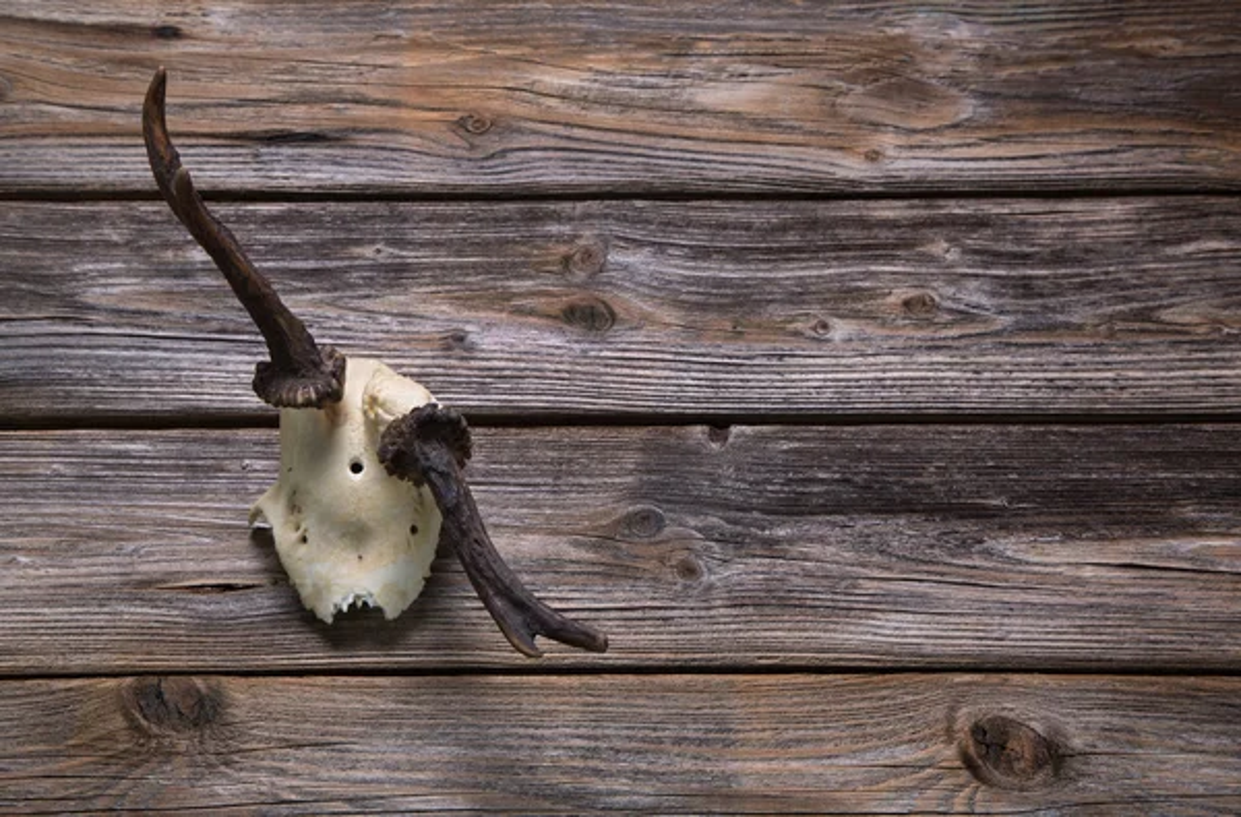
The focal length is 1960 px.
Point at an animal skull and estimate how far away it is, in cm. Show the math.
Pixel: (354, 454)
Opposite edges: (143, 106), (532, 656)
Span in the image = √((532 - 143)² + (656 - 106)²) = 674 px
Real span ≈ 32.5 cm
Depth = focal length · real span / span in the image = 1960 · 32.5 / 674 = 94.5 cm
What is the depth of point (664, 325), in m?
1.04
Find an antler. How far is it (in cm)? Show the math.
Pixel: (247, 284)
Opposite edges: (143, 106), (321, 404)
Span in the image = √((321 - 143)² + (404 - 106)²) = 347 px
Real span ≈ 16.2 cm
Depth = focal length · real span / span in the image = 1960 · 16.2 / 347 = 91.5 cm
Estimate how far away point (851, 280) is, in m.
1.05
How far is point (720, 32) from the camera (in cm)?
109.0
